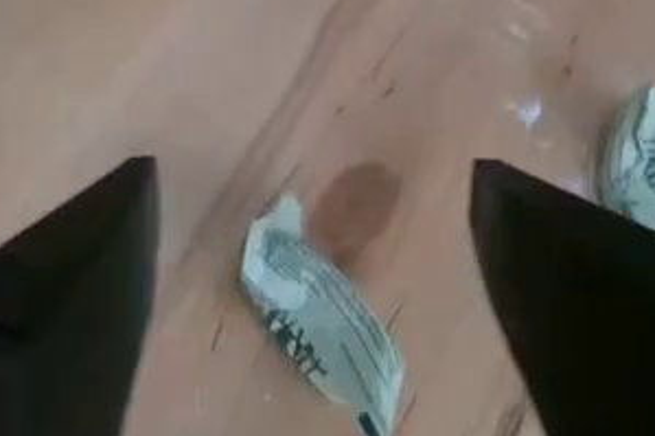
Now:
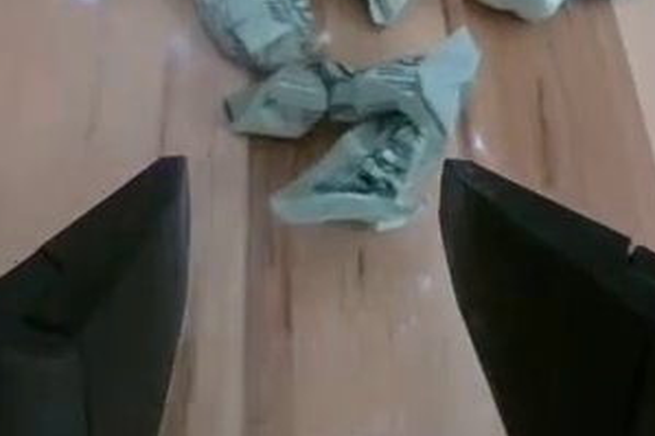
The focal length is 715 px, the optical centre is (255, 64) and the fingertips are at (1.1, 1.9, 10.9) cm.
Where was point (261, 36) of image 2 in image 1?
[647, 221]
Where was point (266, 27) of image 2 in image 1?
[652, 217]
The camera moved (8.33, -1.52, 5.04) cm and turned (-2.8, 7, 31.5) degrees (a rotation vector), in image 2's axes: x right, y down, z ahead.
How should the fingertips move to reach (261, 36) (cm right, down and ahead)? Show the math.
Same point in image 1: (647, 221)
Lens distortion: small
Corrected for the turn = (647, 221) rotated by (2.8, -7, -31.5) degrees = (556, -12)
Shift in x = 556 - 261 = 295 px
Pixels from centre = 556 - 255 = 301 px
Depth = (focal length · move right - pixels from centre · move ahead) / shift = (715 · 8.33 - 301 · 5.04) / 295 = (5955.95 - 1517.04) / 295 = 4438.91 / 295 = 15.0 cm
Right of the camera = (x - centre x) · depth / focal length = (261 - 255) · 15.0 / 715 = 0.1 cm
Down from the camera = (y - centre y) · depth / focal length = (36 - 64) · 15.0 / 715 = -0.6 cm
From the fingertips = (right, down, depth) - fingertips = (0.1, -0.6, 15.0) - (1.1, 1.9, 10.9) = (-1.0, -2.5, 4.1) cm
Between the fingers? no
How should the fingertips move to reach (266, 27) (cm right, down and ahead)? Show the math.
Same point in image 1: (652, 217)
Lens distortion: small
Corrected for the turn = (652, 217) rotated by (2.8, -7, -31.5) degrees = (558, -18)
Shift in x = 558 - 266 = 292 px
Pixels from centre = 558 - 255 = 303 px
Depth = (focal length · move right - pixels from centre · move ahead) / shift = (715 · 8.33 - 303 · 5.04) / 292 = (5955.95 - 1527.12) / 292 = 4428.83 / 292 = 15.2 cm
Right of the camera = (x - centre x) · depth / focal length = (266 - 255) · 15.2 / 715 = 0.2 cm
Down from the camera = (y - centre y) · depth / focal length = (27 - 64) · 15.2 / 715 = -0.8 cm
From the fingertips = (right, down, depth) - fingertips = (0.2, -0.8, 15.2) - (1.1, 1.9, 10.9) = (-0.9, -2.7, 4.3) cm
Between the fingers? no
